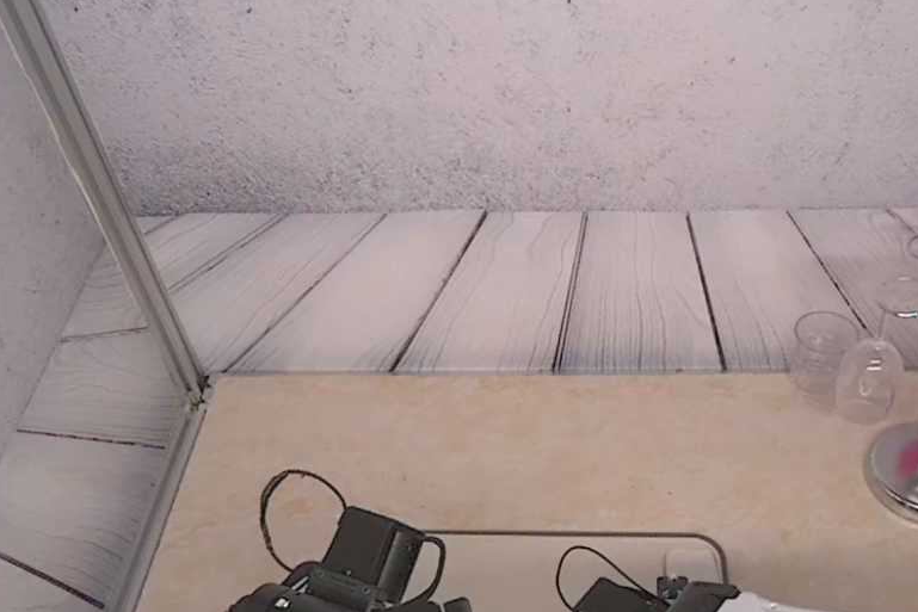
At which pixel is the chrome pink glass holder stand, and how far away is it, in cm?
(915, 474), 111.8 cm
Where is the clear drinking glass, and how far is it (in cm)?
(817, 337), 121.9 cm
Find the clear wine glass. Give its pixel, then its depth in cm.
(868, 375), 103.7 cm
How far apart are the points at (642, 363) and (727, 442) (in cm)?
18.1
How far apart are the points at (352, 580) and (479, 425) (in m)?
0.573
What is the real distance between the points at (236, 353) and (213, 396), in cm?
6.8
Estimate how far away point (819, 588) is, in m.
1.022
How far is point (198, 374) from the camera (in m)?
1.263
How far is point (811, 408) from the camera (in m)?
1.204
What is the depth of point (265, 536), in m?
0.675
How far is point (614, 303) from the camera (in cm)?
118.3
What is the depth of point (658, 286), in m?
1.163
